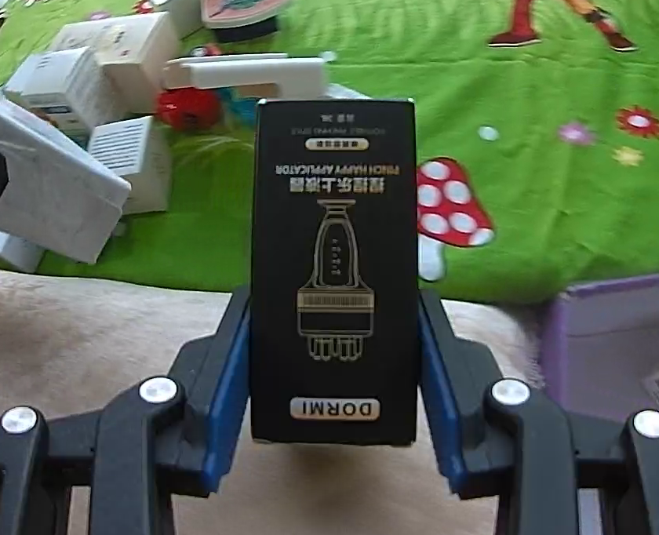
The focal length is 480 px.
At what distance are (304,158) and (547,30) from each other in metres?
0.285

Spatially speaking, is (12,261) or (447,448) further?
(12,261)

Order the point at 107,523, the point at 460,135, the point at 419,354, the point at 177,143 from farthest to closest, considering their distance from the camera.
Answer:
the point at 177,143 > the point at 460,135 > the point at 419,354 > the point at 107,523

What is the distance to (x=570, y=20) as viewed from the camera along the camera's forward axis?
11.68 inches

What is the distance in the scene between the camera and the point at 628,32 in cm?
28.6

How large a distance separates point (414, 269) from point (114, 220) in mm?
114

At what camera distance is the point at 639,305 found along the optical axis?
242 millimetres

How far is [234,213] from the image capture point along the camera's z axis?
0.270 meters

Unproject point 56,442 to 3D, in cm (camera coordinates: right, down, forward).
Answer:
(-4.8, 3.4, 7.3)

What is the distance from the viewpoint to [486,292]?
0.238 meters

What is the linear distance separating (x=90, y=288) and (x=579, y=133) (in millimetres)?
288

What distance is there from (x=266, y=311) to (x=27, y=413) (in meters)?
0.057

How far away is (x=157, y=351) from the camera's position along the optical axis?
17.6 cm

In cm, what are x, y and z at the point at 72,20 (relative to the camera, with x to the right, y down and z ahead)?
(-25.4, -22.6, 37.5)

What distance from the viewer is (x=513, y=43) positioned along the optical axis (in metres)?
0.293

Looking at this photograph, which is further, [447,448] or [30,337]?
[30,337]

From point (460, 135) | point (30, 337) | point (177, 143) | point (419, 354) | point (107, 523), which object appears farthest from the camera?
point (177, 143)

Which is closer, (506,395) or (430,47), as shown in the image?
(506,395)

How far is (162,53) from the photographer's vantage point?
28.2cm

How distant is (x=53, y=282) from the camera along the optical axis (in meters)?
0.223

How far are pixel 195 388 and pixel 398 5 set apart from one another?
328 mm

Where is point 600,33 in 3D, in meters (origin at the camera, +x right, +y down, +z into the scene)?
(0.204, -0.164, 0.286)

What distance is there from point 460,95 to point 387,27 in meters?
0.082
